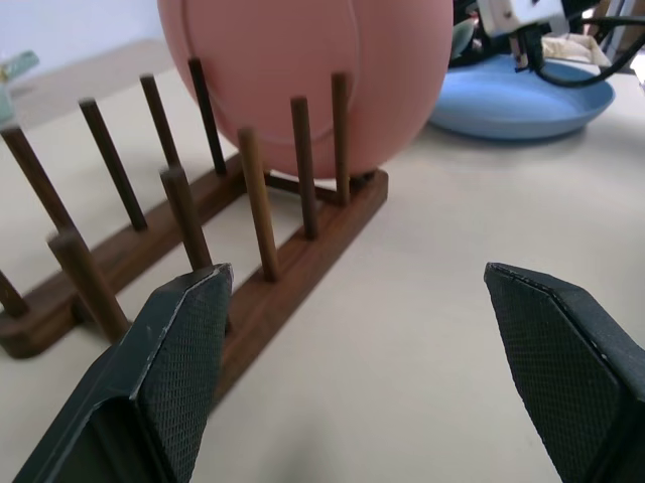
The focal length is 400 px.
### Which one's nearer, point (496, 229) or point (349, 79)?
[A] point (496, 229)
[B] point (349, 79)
[B] point (349, 79)

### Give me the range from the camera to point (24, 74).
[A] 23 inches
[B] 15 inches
[A] 23 inches

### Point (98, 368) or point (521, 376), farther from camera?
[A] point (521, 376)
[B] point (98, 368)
[A] point (521, 376)

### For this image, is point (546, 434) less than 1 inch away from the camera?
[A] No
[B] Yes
[A] No

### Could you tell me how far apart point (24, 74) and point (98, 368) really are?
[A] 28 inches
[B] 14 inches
[A] 28 inches

